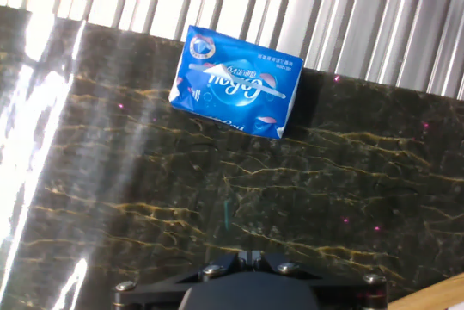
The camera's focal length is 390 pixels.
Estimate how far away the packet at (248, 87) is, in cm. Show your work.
True span ≈ 13.8 cm
Edge pixels: (178, 65), (293, 102)
Apparent span = √((293 − 178)² + (102 − 65)²) = 121 px
Distance = focal length × true span / apparent span = 390 × 13.8 / 121 = 44.5 cm
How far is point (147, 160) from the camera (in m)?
0.489
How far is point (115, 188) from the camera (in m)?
0.490
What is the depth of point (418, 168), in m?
0.488
